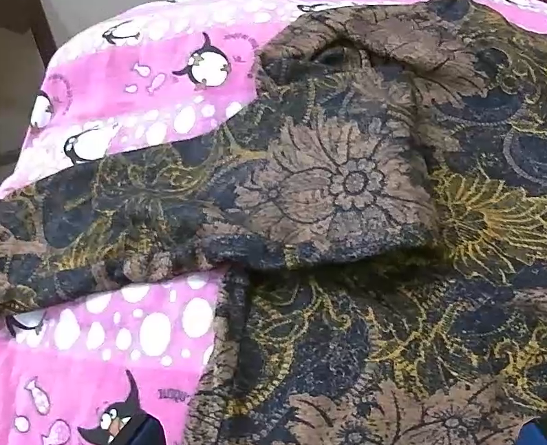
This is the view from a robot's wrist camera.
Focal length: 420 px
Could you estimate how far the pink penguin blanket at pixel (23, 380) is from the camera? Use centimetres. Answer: 19.8 cm.
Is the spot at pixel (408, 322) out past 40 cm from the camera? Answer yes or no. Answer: No.
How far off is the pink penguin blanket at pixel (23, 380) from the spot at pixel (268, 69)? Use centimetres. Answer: 24.5 cm.
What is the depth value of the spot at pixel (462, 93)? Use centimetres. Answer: 26.7 cm.
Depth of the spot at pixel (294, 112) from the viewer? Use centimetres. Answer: 25.8 cm.
